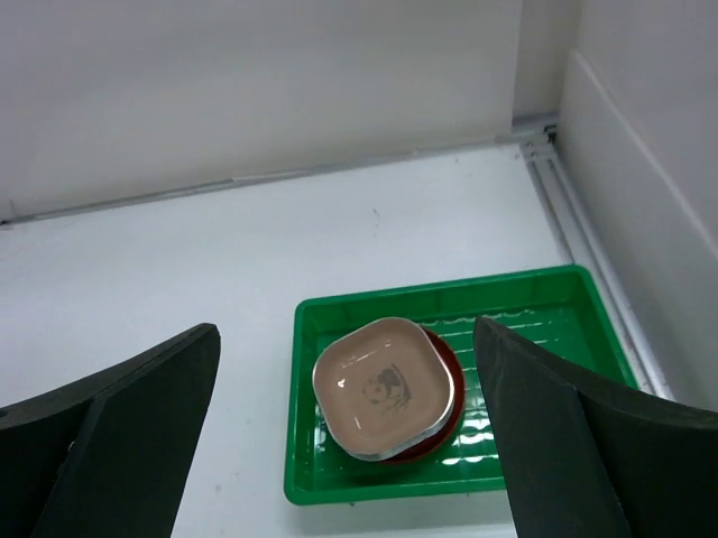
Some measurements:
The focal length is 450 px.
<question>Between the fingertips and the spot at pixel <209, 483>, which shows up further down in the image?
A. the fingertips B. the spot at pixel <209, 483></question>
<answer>B. the spot at pixel <209, 483></answer>
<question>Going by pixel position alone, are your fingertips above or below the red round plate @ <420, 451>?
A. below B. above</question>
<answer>B. above</answer>
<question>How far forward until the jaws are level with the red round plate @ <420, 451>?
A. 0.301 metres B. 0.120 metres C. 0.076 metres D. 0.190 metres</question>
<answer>C. 0.076 metres</answer>
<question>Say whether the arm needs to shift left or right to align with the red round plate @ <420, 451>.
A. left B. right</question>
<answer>B. right</answer>
